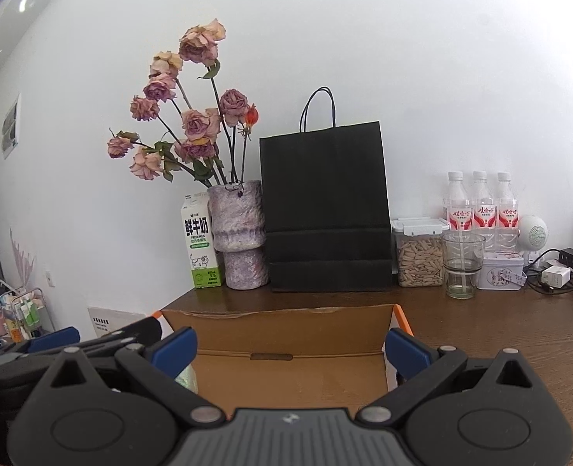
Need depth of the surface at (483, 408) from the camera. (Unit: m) That's 0.045 meters.
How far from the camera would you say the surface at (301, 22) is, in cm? That's 59.9 centimeters.
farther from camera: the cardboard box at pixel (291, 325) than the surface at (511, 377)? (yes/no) Yes
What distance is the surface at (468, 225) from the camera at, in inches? The depth is 20.6 inches.
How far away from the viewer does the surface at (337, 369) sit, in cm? Roughly 32.1 centimeters from the viewpoint.
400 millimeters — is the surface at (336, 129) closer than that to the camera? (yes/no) No
